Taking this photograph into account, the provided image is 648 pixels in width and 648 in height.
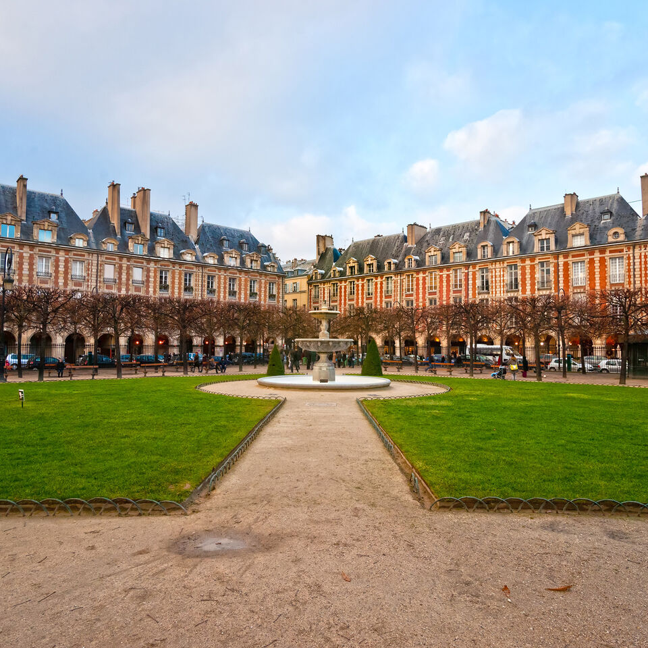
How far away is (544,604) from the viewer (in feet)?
10.8

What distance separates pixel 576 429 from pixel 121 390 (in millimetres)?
13916

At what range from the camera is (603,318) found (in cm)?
2897

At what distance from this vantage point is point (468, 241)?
153ft

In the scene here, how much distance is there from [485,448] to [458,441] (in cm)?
56

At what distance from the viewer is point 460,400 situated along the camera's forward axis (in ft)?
45.7

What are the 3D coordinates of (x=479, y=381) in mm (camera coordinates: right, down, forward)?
(7349, 2694, 22172)

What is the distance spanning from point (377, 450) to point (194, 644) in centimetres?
528

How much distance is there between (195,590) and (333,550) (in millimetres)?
1222

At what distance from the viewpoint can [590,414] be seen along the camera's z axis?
11.1 m

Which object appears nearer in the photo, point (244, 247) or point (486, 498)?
point (486, 498)

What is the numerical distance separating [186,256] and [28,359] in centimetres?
1778

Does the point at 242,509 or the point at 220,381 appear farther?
the point at 220,381

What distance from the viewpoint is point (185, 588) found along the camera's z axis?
3432mm

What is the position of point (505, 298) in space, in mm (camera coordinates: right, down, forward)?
(15901, -2272, 41031)

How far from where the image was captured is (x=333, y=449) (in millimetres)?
7836

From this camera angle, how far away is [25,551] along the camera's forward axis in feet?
13.4

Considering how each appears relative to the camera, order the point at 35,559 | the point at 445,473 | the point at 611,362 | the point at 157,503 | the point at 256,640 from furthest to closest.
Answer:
the point at 611,362
the point at 445,473
the point at 157,503
the point at 35,559
the point at 256,640

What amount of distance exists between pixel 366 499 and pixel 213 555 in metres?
2.06

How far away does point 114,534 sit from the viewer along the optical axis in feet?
14.5

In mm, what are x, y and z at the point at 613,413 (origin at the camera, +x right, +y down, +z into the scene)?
(6994, 2163, 11352)

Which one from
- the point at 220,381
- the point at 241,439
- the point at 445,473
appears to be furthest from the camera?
the point at 220,381

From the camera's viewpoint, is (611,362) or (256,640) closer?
(256,640)
